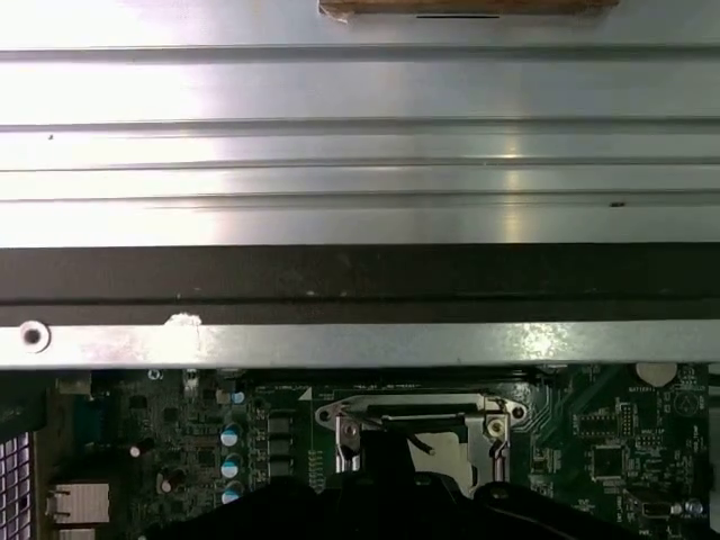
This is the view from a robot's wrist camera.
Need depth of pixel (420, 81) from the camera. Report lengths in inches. Estimated at 9.5in.
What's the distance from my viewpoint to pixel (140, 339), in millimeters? Depth: 67mm.
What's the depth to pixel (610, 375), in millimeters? 218mm or so.
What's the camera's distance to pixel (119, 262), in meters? I'd say 0.066m.
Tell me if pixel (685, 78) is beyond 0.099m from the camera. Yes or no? Yes
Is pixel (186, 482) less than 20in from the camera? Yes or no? Yes
